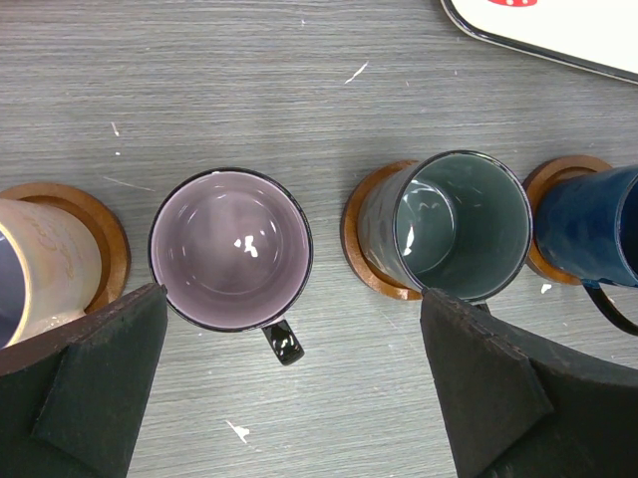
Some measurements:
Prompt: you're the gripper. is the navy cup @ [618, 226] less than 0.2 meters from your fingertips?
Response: No.

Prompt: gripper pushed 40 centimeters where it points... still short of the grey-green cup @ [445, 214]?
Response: No.

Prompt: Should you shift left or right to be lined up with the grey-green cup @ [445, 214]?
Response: Measured against the claw, the grey-green cup @ [445, 214] lies right.

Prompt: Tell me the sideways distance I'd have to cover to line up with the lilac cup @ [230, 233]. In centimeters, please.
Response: The sideways correction needed to align the end effector with the lilac cup @ [230, 233] is 4.8 centimeters to the left.

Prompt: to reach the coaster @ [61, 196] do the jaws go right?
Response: No.

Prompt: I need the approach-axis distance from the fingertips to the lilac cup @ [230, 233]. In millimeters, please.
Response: Projected onto the approach axis, the distance from the fingertips to the lilac cup @ [230, 233] comes to 123 millimeters.

